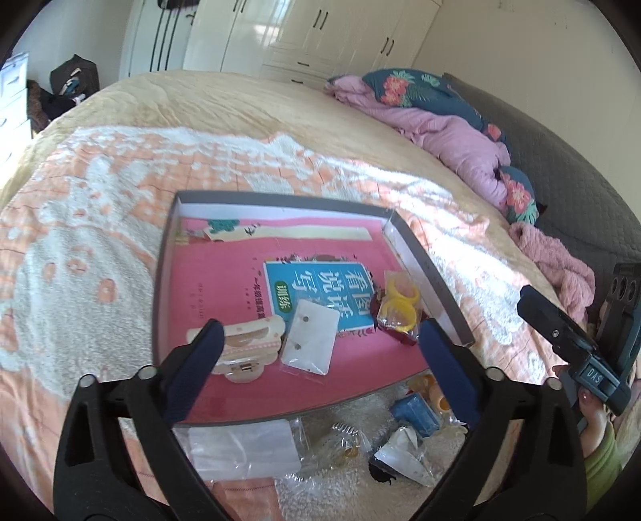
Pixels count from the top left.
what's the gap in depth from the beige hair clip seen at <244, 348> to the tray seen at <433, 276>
The depth of the tray seen at <433, 276> minus the depth of the beige hair clip seen at <244, 348> comes out to 134 millimetres.

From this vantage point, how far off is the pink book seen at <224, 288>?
Looking through the camera, the pink book seen at <224, 288> is about 216 millimetres away.

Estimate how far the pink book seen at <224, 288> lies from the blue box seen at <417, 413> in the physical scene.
distance from the blue box seen at <417, 413> to the pink book seen at <224, 288> is roughly 204 millimetres

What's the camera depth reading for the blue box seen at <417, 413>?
The distance between the lens and the blue box seen at <417, 413> is 164 millimetres.

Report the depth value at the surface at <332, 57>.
Measured from the camera, the surface at <332, 57> is 1939 millimetres away.

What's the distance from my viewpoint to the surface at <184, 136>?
From where the picture was taken, the surface at <184, 136> is about 385 millimetres away.

